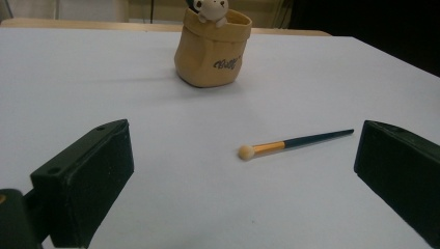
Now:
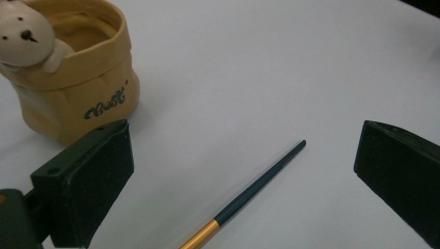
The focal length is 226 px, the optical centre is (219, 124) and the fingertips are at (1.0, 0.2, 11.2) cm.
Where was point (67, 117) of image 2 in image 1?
[206, 61]
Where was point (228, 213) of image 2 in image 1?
[292, 142]
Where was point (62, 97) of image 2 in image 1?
[212, 45]
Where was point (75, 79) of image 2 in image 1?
[223, 37]
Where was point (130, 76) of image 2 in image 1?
[241, 55]
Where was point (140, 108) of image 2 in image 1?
[235, 83]
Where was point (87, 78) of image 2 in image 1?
[227, 40]
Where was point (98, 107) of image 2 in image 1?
[222, 62]
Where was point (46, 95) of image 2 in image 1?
[205, 41]
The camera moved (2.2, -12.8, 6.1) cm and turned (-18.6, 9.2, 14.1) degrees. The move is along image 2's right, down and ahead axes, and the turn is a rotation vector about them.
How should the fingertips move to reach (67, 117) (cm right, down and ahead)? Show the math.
Same point in image 1: (206, 61)
Lens distortion: small
Corrected for the turn = (206, 61) rotated by (18.6, -9.2, -14.1) degrees = (135, -21)
Shift in y = -21 - 117 = -138 px
Pixels from centre = -21 - 124 = -145 px
Depth = (focal length * move down - pixels from centre * move ahead) / shift = (226 * (-12.8) - (-145) * 6.1) / (-138) = (-2892.8 - (-884.5)) / (-138) = -2008.3 / (-138) = 14.6 cm
Right of the camera = (x - centre x) * depth / focal length = (67 - 219) * 14.6 / 226 = -9.8 cm
Down from the camera = (y - centre y) * depth / focal length = (117 - 124) * 14.6 / 226 = -0.5 cm
Offset = (right, down, depth) - fingertips = (-9.8, -0.5, 14.6) - (1.0, 0.2, 11.2) = (-10.8, -0.7, 3.4) cm
Between the fingers? no
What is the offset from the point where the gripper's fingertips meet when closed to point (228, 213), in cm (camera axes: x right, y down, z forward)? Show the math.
Same point in image 1: (292, 142)
Lens distortion: small
Corrected for the turn = (292, 142) rotated by (18.6, -9.2, -14.1) degrees = (249, 55)
Shift in y = 55 - 213 = -158 px
Pixels from centre = 55 - 124 = -69 px
Depth = (focal length * move down - pixels from centre * move ahead) / shift = (226 * (-12.8) - (-69) * 6.1) / (-158) = (-2892.8 - (-420.9)) / (-158) = -2471.9 / (-158) = 15.6 cm
Right of the camera = (x - centre x) * depth / focal length = (228 - 219) * 15.6 / 226 = 0.6 cm
Down from the camera = (y - centre y) * depth / focal length = (213 - 124) * 15.6 / 226 = 6.1 cm
Offset = (right, down, depth) - fingertips = (0.6, 6.1, 15.6) - (1.0, 0.2, 11.2) = (-0.4, 5.9, 4.4) cm
Between the fingers? no
